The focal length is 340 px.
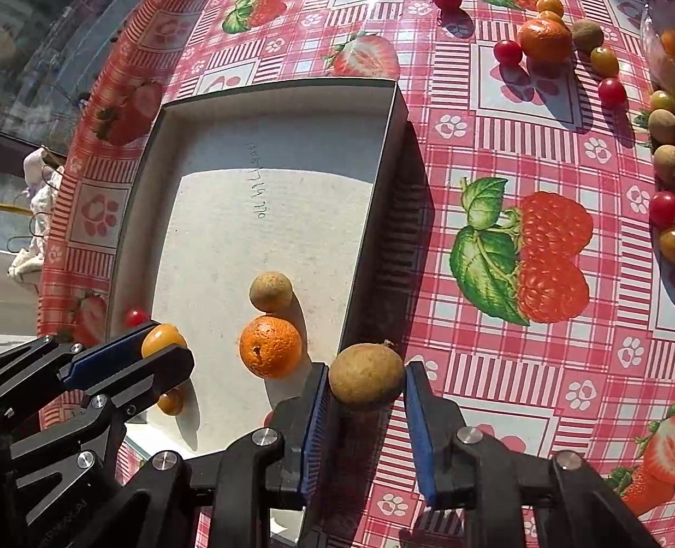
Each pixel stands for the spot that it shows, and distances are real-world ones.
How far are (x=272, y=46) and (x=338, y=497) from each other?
0.360 meters

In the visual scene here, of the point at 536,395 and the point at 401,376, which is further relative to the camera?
the point at 536,395

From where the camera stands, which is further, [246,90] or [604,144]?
[246,90]

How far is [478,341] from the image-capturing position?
0.554 feet

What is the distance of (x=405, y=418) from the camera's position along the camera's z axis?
0.584 ft

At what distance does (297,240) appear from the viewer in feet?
0.685

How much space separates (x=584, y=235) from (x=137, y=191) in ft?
1.059

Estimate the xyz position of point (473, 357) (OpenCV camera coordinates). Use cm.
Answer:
(7.4, 4.6, 16.9)

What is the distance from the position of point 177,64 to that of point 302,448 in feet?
1.302

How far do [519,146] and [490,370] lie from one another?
0.133 metres

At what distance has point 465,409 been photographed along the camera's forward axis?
16.6cm

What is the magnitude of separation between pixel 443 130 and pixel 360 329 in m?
0.132

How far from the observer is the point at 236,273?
22.3 centimetres

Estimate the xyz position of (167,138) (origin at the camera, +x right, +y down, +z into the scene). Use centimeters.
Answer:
(-15.1, -12.0, 25.3)

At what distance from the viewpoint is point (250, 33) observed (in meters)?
0.262

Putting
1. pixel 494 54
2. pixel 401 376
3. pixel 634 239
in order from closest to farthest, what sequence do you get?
pixel 401 376 < pixel 634 239 < pixel 494 54

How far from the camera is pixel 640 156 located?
0.455 feet

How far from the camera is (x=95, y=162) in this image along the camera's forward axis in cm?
27.7

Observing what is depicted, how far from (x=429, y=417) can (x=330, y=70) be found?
0.790ft

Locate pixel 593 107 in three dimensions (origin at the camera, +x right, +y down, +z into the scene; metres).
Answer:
(0.165, -0.113, 0.153)

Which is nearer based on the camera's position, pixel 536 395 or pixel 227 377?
pixel 536 395

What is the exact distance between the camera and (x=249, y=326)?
0.611ft

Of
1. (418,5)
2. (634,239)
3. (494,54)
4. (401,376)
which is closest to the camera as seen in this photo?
(401,376)
